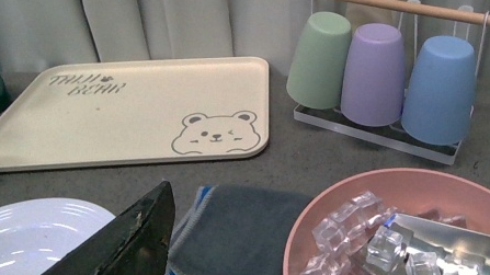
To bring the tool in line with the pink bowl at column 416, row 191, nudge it right.
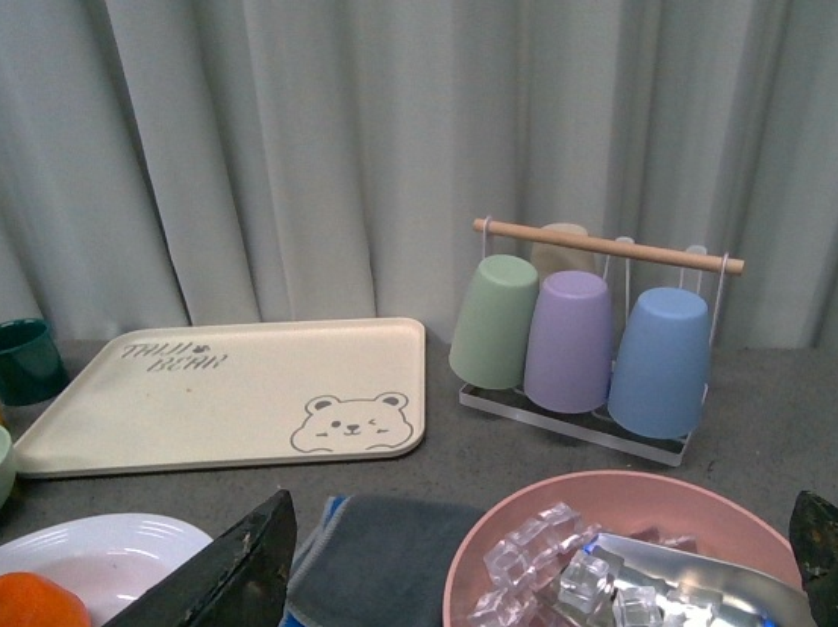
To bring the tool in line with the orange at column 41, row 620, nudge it left.
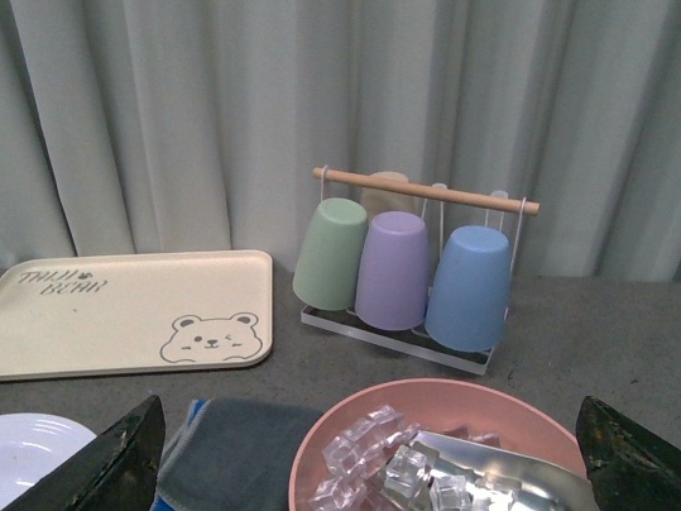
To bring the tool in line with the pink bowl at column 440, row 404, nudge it right.
